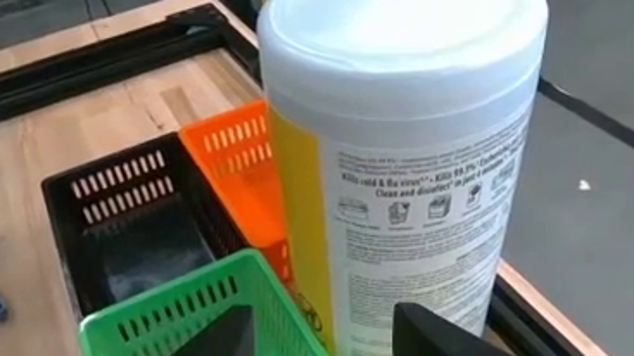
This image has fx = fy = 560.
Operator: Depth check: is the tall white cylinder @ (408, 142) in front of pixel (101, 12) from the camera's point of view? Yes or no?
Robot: yes
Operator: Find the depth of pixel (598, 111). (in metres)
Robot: about 1.950 m
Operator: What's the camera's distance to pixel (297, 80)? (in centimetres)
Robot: about 19.9 cm
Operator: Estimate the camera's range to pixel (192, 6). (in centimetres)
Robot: about 78.4 cm
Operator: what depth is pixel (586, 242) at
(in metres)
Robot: about 1.519 m
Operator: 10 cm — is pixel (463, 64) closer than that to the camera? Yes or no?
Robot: no
